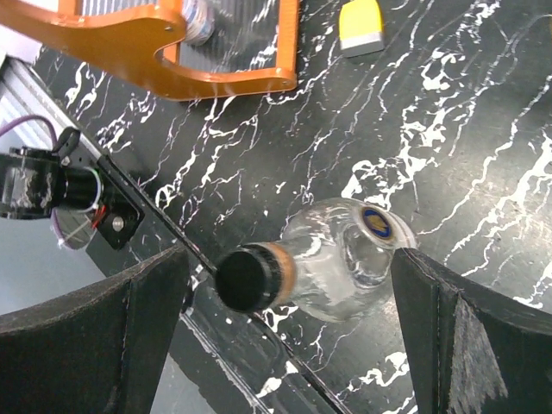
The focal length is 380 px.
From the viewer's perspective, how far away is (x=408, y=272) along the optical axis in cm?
12.2

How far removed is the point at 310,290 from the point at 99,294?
0.333ft

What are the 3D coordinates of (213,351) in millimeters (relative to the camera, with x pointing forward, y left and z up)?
(461, 75, -176)

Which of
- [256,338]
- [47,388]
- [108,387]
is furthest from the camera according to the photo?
[256,338]

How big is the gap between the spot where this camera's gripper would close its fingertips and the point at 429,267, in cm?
5.6

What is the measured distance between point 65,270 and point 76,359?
59.2 centimetres

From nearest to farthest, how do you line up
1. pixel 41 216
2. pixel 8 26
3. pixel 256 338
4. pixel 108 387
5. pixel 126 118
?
pixel 108 387 → pixel 8 26 → pixel 256 338 → pixel 41 216 → pixel 126 118

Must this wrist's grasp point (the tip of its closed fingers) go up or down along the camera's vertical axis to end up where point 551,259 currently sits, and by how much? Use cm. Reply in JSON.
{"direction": "down", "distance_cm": 2.7}

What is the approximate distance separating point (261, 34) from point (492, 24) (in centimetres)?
25.1

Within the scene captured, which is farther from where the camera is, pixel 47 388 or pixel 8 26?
pixel 8 26

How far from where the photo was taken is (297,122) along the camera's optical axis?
42.9 cm

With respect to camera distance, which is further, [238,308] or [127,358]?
[238,308]

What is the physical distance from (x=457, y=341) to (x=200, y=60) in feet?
1.554

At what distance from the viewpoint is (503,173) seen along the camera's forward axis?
328 millimetres

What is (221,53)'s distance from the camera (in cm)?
47.1

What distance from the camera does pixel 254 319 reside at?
1.448 ft

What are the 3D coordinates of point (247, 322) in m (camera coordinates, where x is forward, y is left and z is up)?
(0.446, 0.033, -0.136)

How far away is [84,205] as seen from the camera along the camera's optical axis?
1.770 feet

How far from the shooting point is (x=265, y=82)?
1.379ft

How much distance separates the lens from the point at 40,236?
630 millimetres

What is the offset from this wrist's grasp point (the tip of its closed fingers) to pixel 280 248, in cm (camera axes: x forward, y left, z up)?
(1.9, 0.4, 0.0)

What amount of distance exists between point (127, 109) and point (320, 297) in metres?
0.477

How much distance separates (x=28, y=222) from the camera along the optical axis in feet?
2.122

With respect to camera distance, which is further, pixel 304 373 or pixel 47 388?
pixel 304 373

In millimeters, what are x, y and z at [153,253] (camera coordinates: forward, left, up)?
(517, 162, -62)

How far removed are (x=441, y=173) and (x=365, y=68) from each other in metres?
0.140

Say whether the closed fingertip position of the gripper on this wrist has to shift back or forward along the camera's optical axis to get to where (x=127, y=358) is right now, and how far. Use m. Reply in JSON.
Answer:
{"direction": "back", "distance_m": 0.047}
